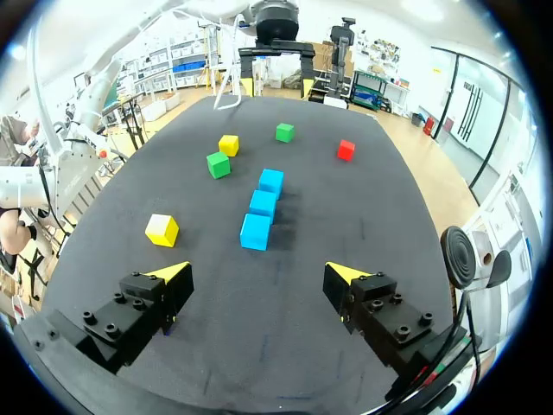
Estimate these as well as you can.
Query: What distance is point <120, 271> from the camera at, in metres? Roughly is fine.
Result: 0.18
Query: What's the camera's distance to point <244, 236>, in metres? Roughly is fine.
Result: 0.20
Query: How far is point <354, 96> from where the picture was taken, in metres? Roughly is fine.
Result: 3.14
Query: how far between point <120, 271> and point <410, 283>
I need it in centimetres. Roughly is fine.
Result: 40
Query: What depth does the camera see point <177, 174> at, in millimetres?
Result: 304
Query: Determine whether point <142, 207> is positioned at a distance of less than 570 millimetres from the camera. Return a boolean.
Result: true
